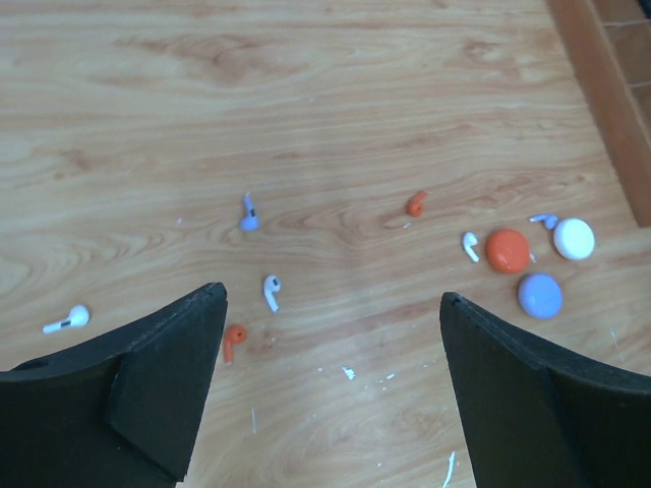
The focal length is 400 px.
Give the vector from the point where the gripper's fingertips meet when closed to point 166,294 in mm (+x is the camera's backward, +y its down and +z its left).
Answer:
(-188, 21, 140)

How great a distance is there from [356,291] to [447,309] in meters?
0.248

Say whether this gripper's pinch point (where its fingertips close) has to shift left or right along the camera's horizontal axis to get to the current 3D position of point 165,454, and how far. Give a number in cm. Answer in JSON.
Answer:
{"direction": "left", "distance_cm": 4.2}

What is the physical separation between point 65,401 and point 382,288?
345 mm

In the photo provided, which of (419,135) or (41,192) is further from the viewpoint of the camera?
(419,135)

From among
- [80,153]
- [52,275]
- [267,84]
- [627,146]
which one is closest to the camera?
[52,275]

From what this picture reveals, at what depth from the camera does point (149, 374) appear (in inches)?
3.56

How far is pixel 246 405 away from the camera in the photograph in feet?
1.111

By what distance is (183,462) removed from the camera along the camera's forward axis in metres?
0.113

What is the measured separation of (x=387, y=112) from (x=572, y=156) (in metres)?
0.257

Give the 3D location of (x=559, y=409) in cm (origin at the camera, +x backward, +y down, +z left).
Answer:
(-6.9, 2.9, -4.0)

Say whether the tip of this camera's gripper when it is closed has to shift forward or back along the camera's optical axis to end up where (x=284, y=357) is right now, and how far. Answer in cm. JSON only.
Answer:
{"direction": "forward", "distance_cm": 20.6}

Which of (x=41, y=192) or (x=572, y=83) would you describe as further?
(x=572, y=83)

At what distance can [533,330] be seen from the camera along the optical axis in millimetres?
437

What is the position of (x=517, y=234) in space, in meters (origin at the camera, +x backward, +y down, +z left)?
(-0.430, -0.014, -0.202)

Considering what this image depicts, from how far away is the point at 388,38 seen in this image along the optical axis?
1.488ft

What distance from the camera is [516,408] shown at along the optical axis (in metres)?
0.086

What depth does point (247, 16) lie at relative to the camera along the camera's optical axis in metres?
0.407

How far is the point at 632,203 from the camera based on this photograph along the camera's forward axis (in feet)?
1.680

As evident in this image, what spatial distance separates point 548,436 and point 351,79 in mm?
417

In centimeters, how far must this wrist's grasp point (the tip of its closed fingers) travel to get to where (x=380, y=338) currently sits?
24.9

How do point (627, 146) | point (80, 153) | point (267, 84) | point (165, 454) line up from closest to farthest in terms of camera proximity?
point (165, 454) → point (80, 153) → point (267, 84) → point (627, 146)

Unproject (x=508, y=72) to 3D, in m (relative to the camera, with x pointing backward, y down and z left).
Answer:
(-0.497, -0.221, -0.223)

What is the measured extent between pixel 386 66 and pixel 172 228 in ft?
0.955

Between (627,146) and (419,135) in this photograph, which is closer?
(419,135)

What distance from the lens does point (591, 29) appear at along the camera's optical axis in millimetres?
499

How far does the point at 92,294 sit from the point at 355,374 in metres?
0.237
